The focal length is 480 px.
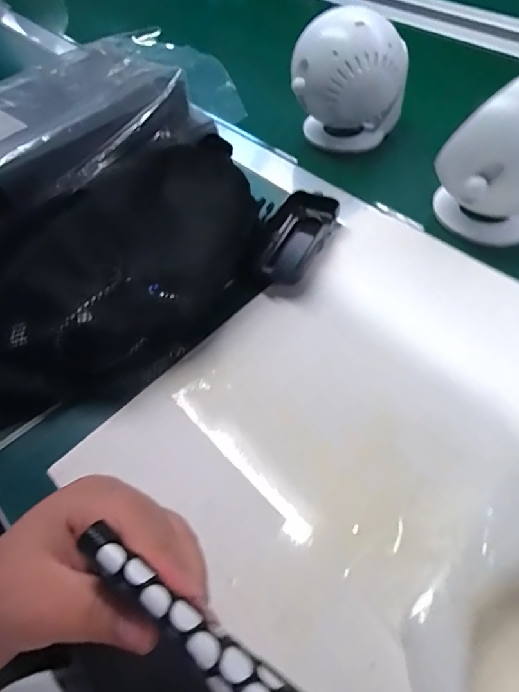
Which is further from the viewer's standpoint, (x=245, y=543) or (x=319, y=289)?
(x=319, y=289)

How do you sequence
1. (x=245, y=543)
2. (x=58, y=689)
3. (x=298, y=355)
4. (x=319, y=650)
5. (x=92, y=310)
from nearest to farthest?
(x=319, y=650) < (x=245, y=543) < (x=92, y=310) < (x=298, y=355) < (x=58, y=689)

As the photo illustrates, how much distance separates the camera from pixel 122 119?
0.41 m

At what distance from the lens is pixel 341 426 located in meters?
0.34

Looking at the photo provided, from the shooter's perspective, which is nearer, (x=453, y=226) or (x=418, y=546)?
(x=418, y=546)

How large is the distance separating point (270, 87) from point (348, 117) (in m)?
1.71

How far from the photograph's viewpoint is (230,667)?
168 mm

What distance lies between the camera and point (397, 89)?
0.48 metres

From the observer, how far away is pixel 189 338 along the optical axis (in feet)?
1.23

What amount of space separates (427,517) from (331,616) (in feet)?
0.25

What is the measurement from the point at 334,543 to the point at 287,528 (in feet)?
0.09

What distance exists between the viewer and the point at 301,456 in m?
0.33

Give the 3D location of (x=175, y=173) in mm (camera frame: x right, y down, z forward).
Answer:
(-73, -152, 407)

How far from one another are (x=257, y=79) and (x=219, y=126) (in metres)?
1.69

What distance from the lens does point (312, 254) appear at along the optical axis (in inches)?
16.05

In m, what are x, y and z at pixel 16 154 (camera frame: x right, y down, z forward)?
(-0.190, -0.151, 0.362)

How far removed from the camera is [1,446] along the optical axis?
0.34m

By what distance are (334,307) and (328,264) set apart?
0.04 metres

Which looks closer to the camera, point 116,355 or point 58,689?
point 116,355

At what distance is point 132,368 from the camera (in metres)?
0.36

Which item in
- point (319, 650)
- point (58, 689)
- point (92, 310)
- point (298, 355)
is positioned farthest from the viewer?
point (58, 689)

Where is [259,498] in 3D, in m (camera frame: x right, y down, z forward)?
(0.000, 0.093, 0.314)

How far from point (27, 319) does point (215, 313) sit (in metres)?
0.14
